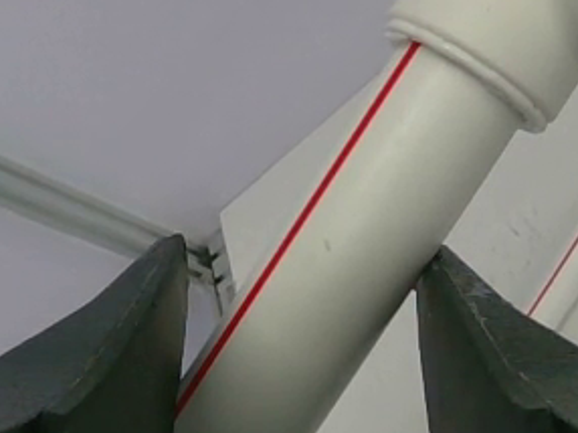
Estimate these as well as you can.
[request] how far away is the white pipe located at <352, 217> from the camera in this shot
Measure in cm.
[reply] 13.0 cm
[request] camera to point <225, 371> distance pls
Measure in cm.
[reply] 13.4 cm
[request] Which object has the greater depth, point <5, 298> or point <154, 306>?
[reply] Point <5, 298>
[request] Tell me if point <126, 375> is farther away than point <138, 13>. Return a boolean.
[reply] False
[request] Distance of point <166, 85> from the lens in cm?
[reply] 68.0 cm
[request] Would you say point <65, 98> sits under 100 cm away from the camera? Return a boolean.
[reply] True
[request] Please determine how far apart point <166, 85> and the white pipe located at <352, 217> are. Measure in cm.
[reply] 57.2 cm
